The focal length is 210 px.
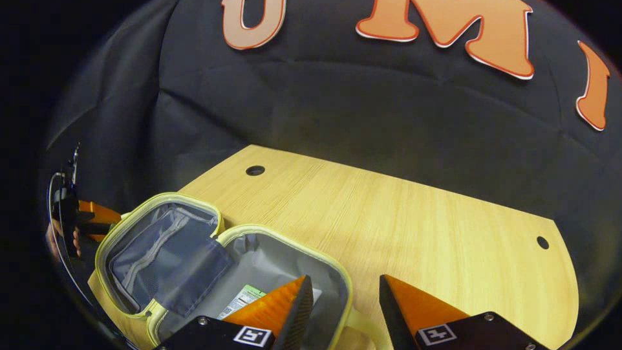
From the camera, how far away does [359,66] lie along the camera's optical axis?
35.6 cm

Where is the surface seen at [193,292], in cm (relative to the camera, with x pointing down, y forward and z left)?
(17.3, 20.7, 17.3)

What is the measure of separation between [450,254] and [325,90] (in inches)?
18.10

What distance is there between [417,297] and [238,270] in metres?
0.271

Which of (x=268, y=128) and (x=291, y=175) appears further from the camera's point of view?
(x=268, y=128)

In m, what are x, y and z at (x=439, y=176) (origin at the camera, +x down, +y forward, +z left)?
(0.000, 0.437, -0.312)

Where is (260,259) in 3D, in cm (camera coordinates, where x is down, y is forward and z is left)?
(14.8, 29.7, 8.4)

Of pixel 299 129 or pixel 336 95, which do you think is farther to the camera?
pixel 299 129

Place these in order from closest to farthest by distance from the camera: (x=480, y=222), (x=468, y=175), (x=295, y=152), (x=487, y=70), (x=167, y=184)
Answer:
1. (x=487, y=70)
2. (x=480, y=222)
3. (x=468, y=175)
4. (x=295, y=152)
5. (x=167, y=184)

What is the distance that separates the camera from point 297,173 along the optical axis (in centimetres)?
52.7

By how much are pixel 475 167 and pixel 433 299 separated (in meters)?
0.432

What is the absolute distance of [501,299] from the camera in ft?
0.585

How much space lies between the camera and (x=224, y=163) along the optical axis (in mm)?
584

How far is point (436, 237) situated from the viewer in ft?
1.091

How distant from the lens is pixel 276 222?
39.0 centimetres

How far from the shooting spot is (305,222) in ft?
1.268

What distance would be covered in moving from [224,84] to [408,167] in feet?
1.922

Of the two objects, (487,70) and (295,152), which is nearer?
(487,70)

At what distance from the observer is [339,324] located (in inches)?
6.48

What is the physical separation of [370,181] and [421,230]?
0.188m

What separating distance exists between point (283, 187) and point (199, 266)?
0.949 ft

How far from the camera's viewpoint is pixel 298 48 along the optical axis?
378mm

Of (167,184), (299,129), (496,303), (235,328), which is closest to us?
(235,328)
